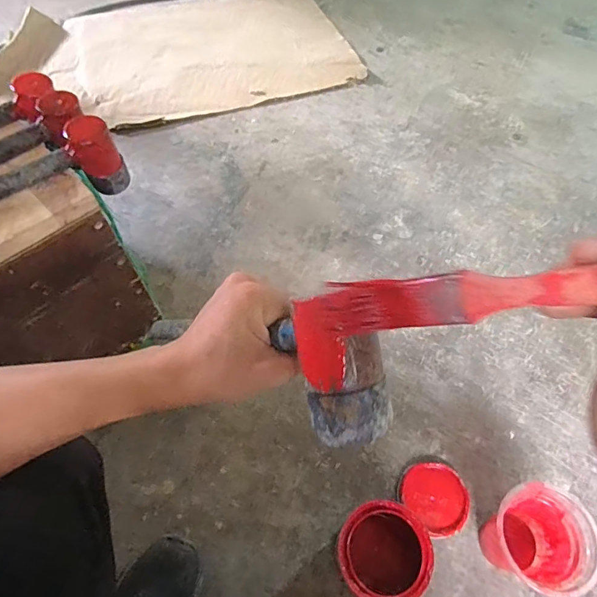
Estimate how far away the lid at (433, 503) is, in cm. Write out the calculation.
Endpoints: (407, 466), (463, 527)
Physical size ≈ 12.0 cm
Size in pixels = √((463 − 407)² + (527 − 466)²) = 83 px
Focal length ≈ 430 px
Distance = focal length × physical size ÷ size in pixels = 430 × 12.0 ÷ 83 = 62.2 cm
